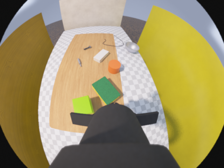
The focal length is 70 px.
What move do the gripper fingers need, in their own frame, to reach the bowl at 132,47?
(a) right by 11.4 cm, then up by 24.8 cm, then forward by 28.7 cm
(b) left by 11.4 cm, then up by 24.8 cm, then forward by 28.7 cm
(c) right by 11.4 cm, then down by 24.8 cm, then forward by 28.7 cm
(d) left by 11.4 cm, then down by 24.8 cm, then forward by 28.7 cm
-> (a) right by 11.4 cm, then up by 24.8 cm, then forward by 28.7 cm
How far are the pincers' tips from the cylinder at 114,66?
(a) 17.2 cm
(b) 31.8 cm
(c) 59.0 cm
-> (a) 17.2 cm
if the hand moves 8.2 cm straight ahead, does it still fall short of the cube at 83,105
(a) No
(b) Yes
-> (a) No
Hand frame: the sponge at 105,90's up/down offset from the tool axis?
-> Up by 1.0 cm
How much should the hand move in the plane at right angles to the fingers to point right at the bolt at 89,47?
(a) left by 13.8 cm, then up by 22.5 cm
(b) right by 13.8 cm, then up by 22.5 cm
(c) left by 13.8 cm, then down by 22.5 cm
(d) right by 13.8 cm, then down by 22.5 cm
-> (a) left by 13.8 cm, then up by 22.5 cm
how far should the hand go to the side and up or down to be in front of the plug at 79,62
(a) left by 16.2 cm, then up by 12.8 cm
(b) right by 16.2 cm, then down by 12.8 cm
(c) left by 16.2 cm, then down by 12.8 cm
(d) right by 16.2 cm, then up by 12.8 cm
-> (a) left by 16.2 cm, then up by 12.8 cm
I'm aiming for the sponge at 105,90: left or right from here?
(a) left
(b) right
-> (a) left
In the left-right direction, how far is the cube at 83,105 from the fingers?
(a) right by 8.9 cm
(b) left by 8.9 cm
-> (b) left by 8.9 cm
